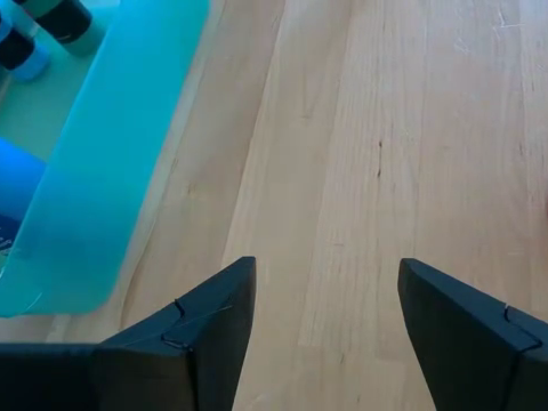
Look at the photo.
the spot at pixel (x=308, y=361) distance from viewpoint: 160 mm
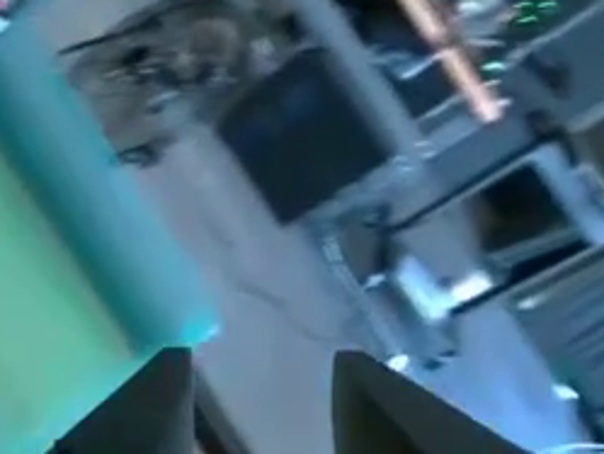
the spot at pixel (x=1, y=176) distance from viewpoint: 449 mm
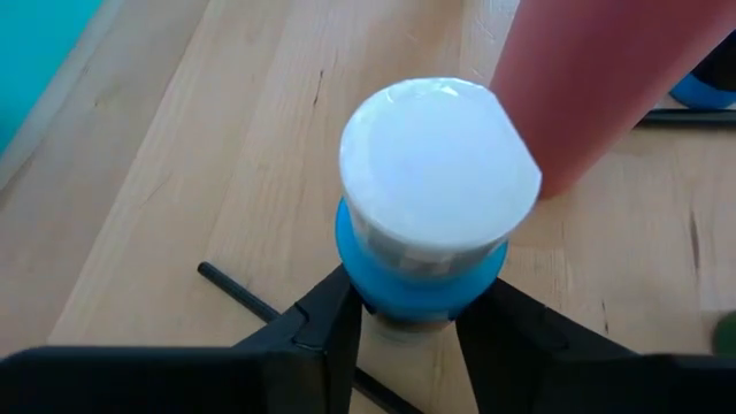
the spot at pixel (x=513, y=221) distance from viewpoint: 45 mm
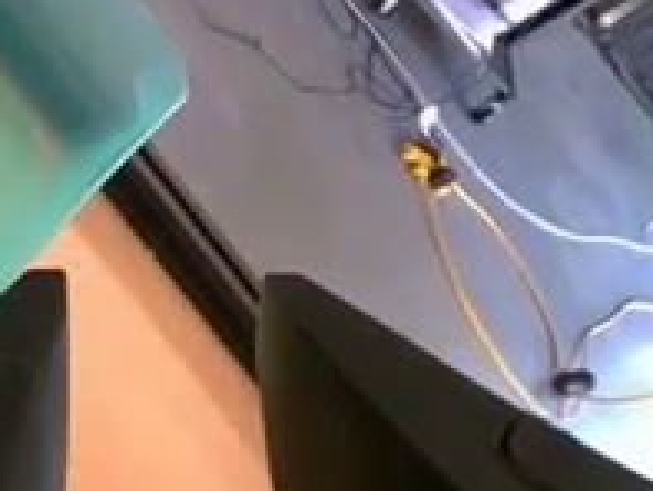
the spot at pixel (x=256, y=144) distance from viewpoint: 2278 mm
